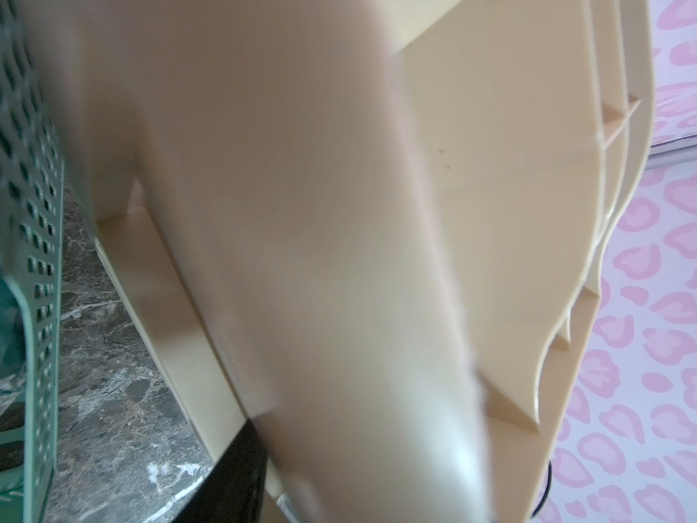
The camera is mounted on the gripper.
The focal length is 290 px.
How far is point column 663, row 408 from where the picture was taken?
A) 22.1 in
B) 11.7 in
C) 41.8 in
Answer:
A) 22.1 in
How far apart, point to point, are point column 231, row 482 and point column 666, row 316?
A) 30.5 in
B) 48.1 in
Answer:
A) 30.5 in
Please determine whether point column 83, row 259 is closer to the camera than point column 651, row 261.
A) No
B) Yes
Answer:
B) Yes
